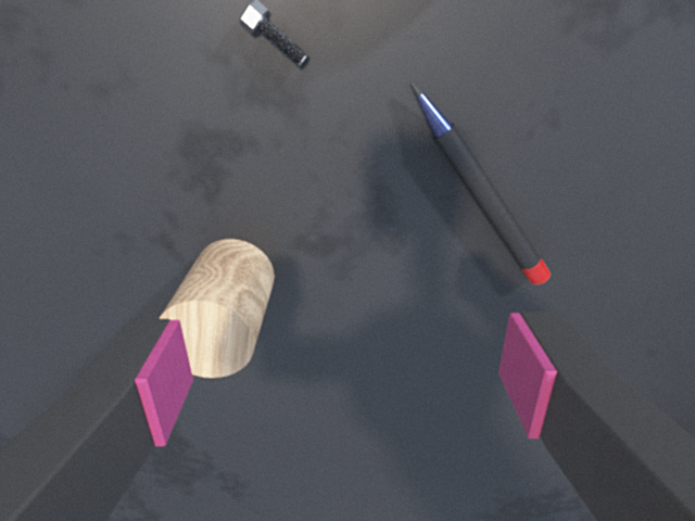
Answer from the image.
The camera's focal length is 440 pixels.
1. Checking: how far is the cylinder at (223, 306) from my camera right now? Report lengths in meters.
Roughly 0.167 meters from the viewpoint.
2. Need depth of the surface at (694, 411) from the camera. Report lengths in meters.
The depth is 0.266 meters.
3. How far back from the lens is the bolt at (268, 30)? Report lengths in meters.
About 0.162 meters from the camera.
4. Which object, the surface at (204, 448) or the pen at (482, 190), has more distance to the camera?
The more distant is the surface at (204, 448).
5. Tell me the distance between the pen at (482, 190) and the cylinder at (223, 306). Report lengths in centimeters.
The distance is about 11.7 centimeters.
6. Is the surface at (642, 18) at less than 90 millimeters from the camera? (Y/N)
N
